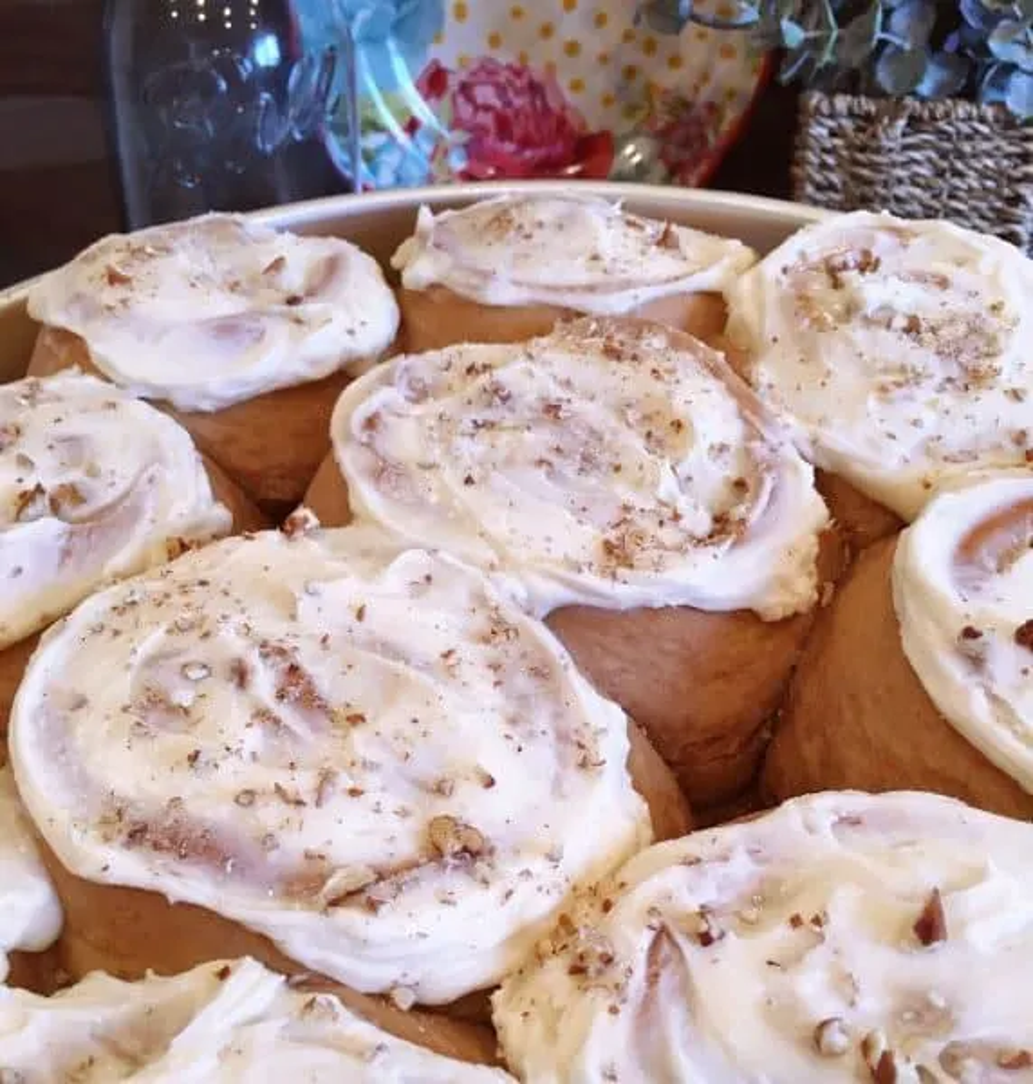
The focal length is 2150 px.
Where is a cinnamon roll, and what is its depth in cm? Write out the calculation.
Location: (320, 768)
Opposite edges: (11, 741), (683, 817)
Size in pixels = sqrt((683 - 11)^2 + (817 - 741)^2) = 676 px
Real size ≈ 9.5 cm
Distance from the camera = focal length * real size / size in pixels = 2150 * 9.5 / 676 = 30.2 cm
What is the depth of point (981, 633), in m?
0.310
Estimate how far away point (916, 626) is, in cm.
31.6
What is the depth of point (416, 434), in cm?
34.5
